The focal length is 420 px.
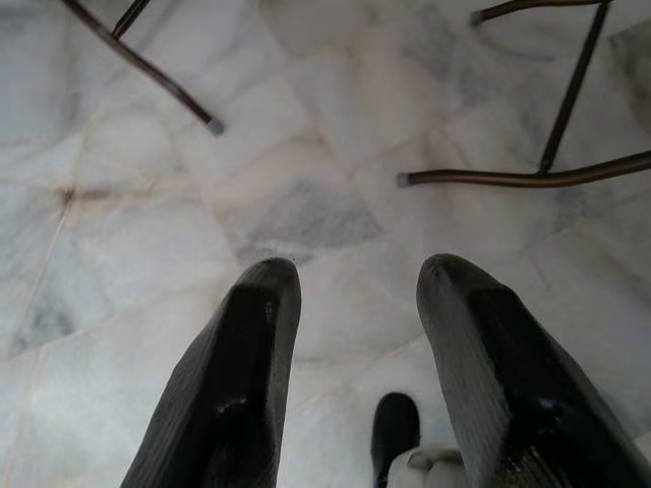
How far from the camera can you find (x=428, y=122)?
0.848m

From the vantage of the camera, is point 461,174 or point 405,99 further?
point 405,99

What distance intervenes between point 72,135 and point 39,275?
0.995 feet

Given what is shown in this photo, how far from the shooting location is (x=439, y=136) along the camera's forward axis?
2.754 feet

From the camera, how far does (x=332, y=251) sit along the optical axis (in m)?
0.758

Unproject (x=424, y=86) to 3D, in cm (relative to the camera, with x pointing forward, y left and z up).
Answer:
(86.8, -20.7, 32.6)

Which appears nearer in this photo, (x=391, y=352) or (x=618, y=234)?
(x=391, y=352)

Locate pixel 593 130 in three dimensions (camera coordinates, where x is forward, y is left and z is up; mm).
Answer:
(837, -547, 226)

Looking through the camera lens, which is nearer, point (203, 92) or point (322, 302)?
point (322, 302)

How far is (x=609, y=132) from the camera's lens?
0.837 m

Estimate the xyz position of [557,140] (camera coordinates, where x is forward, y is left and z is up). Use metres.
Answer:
(0.704, -0.398, 0.173)

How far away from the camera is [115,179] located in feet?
2.730

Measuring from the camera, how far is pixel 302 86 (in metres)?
0.878

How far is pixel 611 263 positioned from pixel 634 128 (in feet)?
0.931

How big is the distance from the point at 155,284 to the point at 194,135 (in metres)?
0.317

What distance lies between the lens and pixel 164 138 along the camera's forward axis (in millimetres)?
855

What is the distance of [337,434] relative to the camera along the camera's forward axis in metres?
0.657

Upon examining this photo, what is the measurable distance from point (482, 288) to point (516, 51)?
98.4 cm

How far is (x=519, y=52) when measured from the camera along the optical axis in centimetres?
88.0

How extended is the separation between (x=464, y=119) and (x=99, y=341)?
0.816 meters

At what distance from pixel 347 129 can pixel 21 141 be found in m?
0.688
